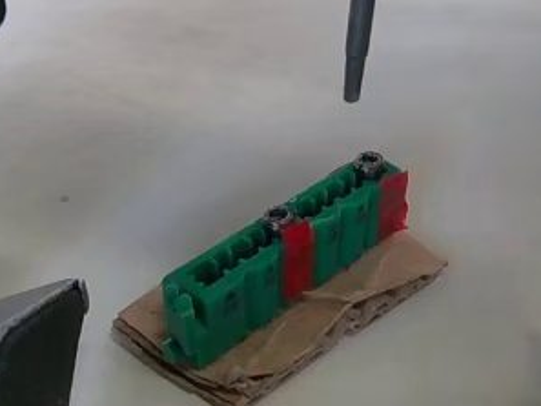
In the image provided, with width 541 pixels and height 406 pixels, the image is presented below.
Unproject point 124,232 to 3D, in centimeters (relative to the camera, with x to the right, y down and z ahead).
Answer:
(-2.7, 0.5, 13.4)

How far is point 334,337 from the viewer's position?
0.374ft

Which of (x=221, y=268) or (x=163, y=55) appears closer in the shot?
(x=221, y=268)

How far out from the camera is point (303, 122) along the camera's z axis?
16.2 centimetres

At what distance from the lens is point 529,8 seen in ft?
0.687

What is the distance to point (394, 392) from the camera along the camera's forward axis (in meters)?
0.107

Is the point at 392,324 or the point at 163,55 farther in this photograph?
the point at 163,55

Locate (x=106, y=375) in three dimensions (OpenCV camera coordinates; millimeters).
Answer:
(-25, 26, 110)

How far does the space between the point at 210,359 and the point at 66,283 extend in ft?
0.085

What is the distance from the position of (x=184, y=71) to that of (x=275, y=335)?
3.40 inches

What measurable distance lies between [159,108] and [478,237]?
2.99 inches

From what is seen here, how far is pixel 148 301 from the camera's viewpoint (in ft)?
0.386

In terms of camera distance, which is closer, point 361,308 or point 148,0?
point 361,308

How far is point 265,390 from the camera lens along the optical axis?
0.348 ft

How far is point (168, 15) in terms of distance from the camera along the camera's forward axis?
201 millimetres

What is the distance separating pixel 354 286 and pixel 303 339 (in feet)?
0.048

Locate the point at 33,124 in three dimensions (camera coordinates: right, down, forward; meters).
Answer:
(-0.052, -0.017, 0.161)

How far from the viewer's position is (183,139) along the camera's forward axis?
0.156 metres

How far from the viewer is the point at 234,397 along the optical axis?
10.5 cm

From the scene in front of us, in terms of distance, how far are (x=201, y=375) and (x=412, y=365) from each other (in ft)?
0.107
